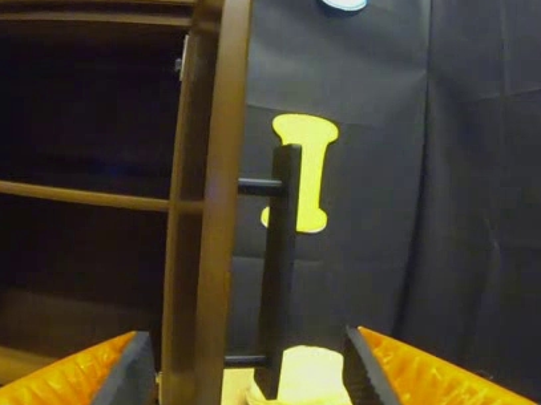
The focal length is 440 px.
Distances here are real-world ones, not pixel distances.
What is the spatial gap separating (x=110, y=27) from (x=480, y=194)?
2.867 feet

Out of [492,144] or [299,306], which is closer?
[492,144]

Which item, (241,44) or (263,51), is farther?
(263,51)

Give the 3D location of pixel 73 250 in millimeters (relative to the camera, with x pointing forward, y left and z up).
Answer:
(769, 380, -117)

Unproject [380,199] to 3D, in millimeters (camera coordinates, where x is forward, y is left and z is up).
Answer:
(1117, -296, 3)

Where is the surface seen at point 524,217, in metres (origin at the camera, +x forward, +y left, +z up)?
(0.805, -0.545, -0.054)

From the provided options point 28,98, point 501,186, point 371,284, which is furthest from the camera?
point 371,284

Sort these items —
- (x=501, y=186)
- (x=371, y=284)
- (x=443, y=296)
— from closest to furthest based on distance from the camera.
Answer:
(x=501, y=186) < (x=443, y=296) < (x=371, y=284)

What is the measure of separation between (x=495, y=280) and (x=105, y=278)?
83.0cm

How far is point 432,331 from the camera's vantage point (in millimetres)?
1032

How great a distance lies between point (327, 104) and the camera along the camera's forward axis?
1070 millimetres

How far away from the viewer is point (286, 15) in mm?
1031

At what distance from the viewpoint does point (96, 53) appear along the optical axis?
581mm

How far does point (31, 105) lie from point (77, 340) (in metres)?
0.51

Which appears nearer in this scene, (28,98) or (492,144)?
(28,98)

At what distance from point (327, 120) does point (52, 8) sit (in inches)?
30.94

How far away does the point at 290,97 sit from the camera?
1.05 m

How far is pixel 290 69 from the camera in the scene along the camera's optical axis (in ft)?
3.43

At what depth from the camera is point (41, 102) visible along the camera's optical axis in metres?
0.72

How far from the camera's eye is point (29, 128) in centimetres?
72.3

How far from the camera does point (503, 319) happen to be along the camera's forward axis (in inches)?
32.49

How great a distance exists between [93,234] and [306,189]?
1.772 ft

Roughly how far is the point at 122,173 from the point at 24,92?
0.28 m
